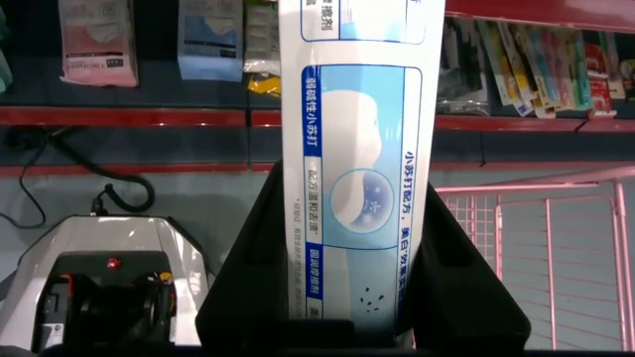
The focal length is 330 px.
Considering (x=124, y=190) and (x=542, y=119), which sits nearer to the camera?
(x=542, y=119)

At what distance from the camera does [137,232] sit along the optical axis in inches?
34.20

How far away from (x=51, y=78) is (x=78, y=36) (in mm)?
94

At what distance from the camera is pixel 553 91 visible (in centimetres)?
78.5

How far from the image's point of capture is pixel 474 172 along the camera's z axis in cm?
128.3

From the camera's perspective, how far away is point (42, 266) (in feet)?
2.721

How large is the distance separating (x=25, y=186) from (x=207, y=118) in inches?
31.33

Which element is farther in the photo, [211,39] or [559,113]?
[559,113]

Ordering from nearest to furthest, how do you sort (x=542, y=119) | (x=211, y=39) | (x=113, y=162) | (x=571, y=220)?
(x=211, y=39)
(x=542, y=119)
(x=113, y=162)
(x=571, y=220)

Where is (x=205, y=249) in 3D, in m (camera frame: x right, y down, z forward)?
(-0.371, 0.239, 1.134)

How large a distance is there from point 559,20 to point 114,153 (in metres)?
1.120

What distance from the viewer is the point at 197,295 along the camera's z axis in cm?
86.9

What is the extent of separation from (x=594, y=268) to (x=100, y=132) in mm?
1959

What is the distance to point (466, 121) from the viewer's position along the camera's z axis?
77.0 centimetres

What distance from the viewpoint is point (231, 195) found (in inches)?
44.91

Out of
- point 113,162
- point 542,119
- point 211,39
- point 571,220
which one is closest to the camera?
point 211,39

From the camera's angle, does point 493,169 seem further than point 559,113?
Yes

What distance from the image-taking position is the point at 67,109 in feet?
1.969

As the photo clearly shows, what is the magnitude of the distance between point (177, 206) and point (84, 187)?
29.1cm

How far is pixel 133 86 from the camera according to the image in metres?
0.627

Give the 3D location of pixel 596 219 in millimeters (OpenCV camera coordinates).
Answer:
(1230, 169, 1402)

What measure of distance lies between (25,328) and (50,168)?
45.8 cm

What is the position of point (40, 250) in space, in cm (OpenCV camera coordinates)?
(-69.8, 17.8, 83.8)
